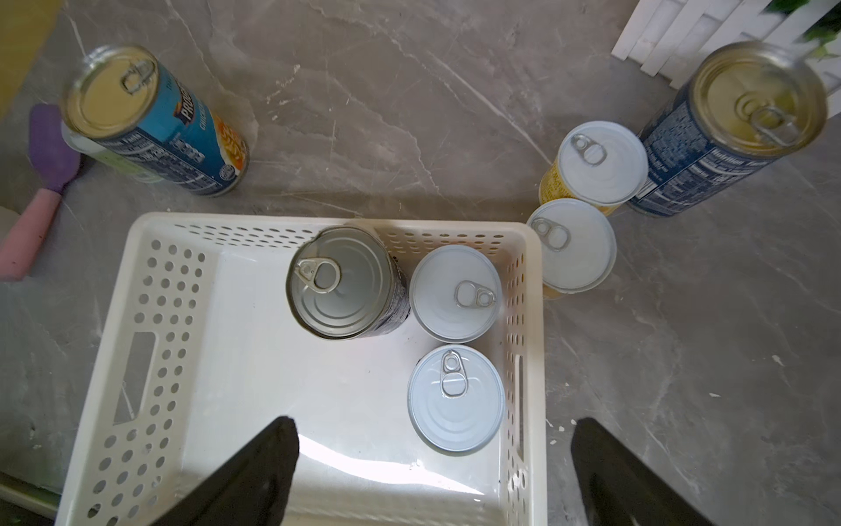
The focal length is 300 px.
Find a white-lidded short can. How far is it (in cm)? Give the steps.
Pixel: (457, 391)
Edges: (407, 398), (504, 398)
Apparent size = 504 - 407 = 97 px
Actual size: about 7.5 cm
Distance = focal length * actual size / apparent size = 300 * 7.5 / 97 = 23.2 cm
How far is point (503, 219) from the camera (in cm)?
31.9
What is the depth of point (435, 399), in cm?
23.0
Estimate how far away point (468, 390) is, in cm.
22.9
